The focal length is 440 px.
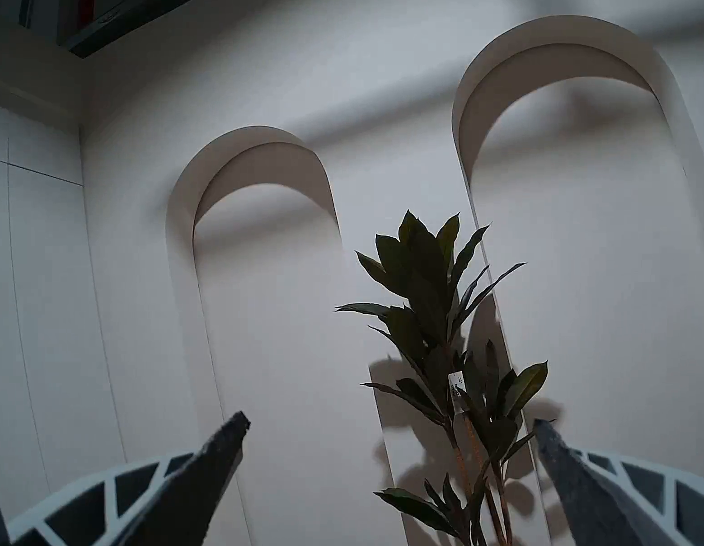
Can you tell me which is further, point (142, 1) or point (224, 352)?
point (142, 1)

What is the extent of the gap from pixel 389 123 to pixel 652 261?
1091 mm

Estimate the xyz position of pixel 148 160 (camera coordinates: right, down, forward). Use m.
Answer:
(-0.925, -0.517, 2.036)

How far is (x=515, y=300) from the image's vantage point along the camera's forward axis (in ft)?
5.268

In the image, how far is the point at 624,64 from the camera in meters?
1.562

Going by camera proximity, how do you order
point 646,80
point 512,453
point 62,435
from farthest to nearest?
point 62,435
point 646,80
point 512,453

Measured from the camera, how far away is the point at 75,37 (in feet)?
7.726

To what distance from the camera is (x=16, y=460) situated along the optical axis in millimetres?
1423

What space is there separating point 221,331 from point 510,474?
1.372m

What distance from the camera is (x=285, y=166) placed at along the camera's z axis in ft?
6.580

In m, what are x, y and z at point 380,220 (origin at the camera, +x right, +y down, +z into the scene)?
(0.100, -0.197, 1.627)

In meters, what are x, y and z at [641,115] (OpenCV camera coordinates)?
(1.077, -0.616, 1.519)

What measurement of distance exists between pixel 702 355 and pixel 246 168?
2.020 m

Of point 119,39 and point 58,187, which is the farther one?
point 119,39

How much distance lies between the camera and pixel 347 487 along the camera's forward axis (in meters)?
1.714

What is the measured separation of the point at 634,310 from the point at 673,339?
0.174m

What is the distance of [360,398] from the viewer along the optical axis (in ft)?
5.716

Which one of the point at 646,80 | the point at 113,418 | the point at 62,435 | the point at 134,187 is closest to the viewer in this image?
the point at 646,80

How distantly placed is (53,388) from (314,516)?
3.882ft

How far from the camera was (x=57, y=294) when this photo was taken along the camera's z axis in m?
1.823

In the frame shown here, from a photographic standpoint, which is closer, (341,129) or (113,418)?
(341,129)

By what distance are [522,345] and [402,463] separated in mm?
625

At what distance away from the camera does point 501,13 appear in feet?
5.146
